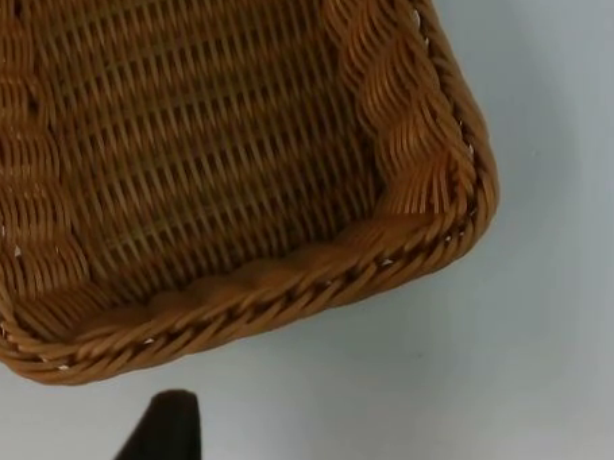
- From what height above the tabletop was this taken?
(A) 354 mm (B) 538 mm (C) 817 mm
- (A) 354 mm
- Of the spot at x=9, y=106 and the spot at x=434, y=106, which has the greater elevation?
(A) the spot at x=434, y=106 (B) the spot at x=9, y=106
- (A) the spot at x=434, y=106
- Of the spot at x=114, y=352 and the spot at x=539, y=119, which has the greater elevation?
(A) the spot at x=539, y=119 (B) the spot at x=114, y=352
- (B) the spot at x=114, y=352
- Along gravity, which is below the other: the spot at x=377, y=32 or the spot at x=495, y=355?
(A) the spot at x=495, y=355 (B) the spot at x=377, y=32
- (A) the spot at x=495, y=355
